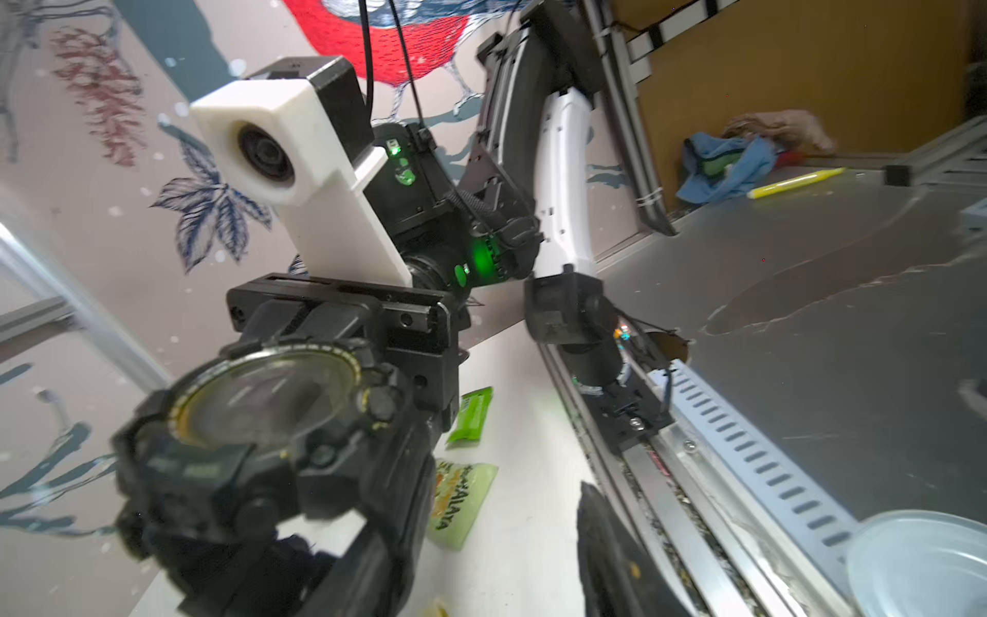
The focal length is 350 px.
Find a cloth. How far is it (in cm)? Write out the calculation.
Position in the image: (704, 189)
Opposite edges: (724, 198), (729, 139)
Span in pixels = √((729 − 724)² + (198 − 139)²) = 59 px
True span ≈ 10.3 cm
Distance from the camera = focal length × true span ÷ span in pixels = 350 × 10.3 ÷ 59 = 61.1 cm
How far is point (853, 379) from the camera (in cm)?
29.5
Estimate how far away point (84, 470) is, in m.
0.566
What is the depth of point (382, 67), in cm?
53.6
